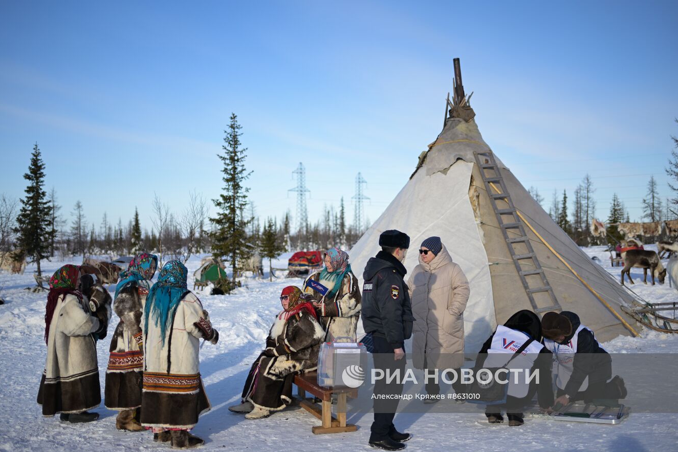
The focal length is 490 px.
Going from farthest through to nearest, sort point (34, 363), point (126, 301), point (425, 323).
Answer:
point (34, 363) > point (425, 323) > point (126, 301)

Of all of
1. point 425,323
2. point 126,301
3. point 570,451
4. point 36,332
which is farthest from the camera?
point 36,332

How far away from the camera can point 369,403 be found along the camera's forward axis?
568 centimetres

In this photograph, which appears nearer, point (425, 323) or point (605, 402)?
point (605, 402)

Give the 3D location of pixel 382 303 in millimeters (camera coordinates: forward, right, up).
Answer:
(4284, 378, -677)

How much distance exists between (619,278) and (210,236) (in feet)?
59.6

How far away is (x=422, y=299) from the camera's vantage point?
572cm

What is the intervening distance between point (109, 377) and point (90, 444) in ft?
1.95

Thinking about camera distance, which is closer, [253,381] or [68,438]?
[68,438]

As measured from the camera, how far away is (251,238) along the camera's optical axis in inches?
1225

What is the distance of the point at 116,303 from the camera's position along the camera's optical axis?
4.70m

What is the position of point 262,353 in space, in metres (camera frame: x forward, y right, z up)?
(5.11, -0.80, -1.33)

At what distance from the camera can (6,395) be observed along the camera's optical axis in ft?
18.7

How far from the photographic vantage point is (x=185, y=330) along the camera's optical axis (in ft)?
13.9

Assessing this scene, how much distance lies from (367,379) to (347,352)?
6.75 ft

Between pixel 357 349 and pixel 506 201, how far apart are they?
5.57 m

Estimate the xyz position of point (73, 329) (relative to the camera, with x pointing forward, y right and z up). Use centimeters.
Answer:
(468, -254, -99)

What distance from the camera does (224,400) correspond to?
5751 mm

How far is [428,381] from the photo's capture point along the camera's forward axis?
18.6 ft

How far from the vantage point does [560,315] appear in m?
4.72

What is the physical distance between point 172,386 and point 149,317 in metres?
0.62

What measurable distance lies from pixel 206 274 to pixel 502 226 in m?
15.4
